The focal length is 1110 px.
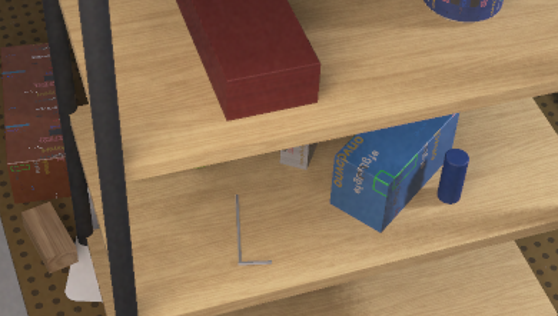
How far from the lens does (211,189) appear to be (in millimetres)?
1092

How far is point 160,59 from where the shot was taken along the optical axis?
920 millimetres

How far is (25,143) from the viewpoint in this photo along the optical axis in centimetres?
132.4

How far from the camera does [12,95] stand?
1380mm

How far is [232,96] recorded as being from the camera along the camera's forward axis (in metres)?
0.854

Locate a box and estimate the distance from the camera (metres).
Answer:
(246, 35), 0.878 metres

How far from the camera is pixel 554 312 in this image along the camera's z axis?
1250 mm

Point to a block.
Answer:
(49, 238)

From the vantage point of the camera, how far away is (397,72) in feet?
3.020

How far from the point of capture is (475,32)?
3.150 ft
